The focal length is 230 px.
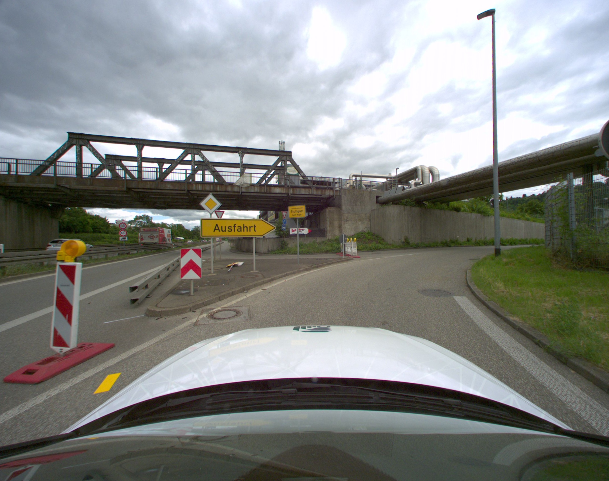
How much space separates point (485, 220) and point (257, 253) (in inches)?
1067

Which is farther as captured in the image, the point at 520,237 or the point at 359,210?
the point at 520,237

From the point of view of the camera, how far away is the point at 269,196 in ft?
82.7

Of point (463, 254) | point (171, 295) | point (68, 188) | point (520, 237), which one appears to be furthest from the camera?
point (520, 237)

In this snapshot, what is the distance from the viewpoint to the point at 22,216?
71.3 ft

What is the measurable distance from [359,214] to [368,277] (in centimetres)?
1838

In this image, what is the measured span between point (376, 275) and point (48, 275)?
14.2 m

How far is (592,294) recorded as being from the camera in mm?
4427

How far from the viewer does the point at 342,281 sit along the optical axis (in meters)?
7.88

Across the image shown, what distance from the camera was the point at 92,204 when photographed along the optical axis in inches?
1008

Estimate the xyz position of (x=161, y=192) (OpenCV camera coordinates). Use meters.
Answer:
(-14.62, -4.56, 22.63)

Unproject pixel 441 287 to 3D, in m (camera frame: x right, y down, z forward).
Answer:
(3.93, 1.40, 6.73)

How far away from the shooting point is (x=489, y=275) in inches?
272

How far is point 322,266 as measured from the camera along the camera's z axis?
11.3m

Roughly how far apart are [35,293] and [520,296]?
12867 mm

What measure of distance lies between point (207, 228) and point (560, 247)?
12.0 m

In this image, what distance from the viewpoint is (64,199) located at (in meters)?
21.4

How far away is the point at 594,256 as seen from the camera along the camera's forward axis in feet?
19.7

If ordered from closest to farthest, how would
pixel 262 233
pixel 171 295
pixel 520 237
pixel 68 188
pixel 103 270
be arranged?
pixel 171 295, pixel 262 233, pixel 103 270, pixel 68 188, pixel 520 237

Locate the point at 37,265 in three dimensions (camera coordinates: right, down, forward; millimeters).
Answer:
(-12555, 1217, 10527)

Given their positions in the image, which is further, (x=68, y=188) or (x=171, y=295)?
(x=68, y=188)

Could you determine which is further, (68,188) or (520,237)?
(520,237)

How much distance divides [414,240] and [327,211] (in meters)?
9.57
